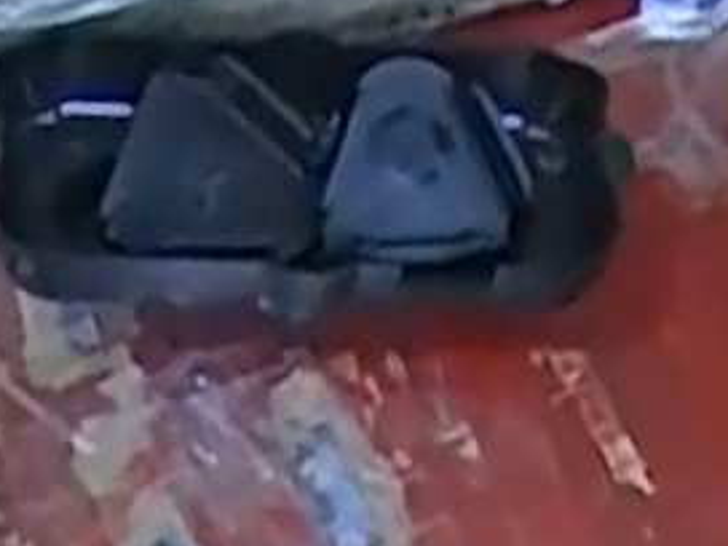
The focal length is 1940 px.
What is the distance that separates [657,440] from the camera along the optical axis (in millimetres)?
339

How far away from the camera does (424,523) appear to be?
325 millimetres

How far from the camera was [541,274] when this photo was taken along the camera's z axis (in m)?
0.33

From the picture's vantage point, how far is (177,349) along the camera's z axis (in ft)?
1.10

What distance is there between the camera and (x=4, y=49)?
1.162ft

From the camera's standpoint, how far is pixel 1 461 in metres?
0.32

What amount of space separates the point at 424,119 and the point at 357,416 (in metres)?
0.06

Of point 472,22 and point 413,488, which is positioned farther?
point 472,22

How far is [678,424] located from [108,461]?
9.9 cm

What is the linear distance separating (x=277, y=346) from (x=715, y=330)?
0.08 m

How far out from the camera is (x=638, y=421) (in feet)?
1.12

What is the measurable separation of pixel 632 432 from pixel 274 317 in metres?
0.07

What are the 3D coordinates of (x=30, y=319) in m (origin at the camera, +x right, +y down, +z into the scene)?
(-0.059, 0.008, 0.342)

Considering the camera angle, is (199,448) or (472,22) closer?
(199,448)

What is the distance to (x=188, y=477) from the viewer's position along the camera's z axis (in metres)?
0.33

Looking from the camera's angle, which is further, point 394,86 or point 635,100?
point 635,100

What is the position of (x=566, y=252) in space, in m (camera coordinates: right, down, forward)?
(0.035, -0.004, 0.336)

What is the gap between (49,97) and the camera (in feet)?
1.15

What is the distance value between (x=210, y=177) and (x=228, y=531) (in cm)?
6.5

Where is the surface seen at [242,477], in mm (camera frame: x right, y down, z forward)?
(-20, 34, 327)

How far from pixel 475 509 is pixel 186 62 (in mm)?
97
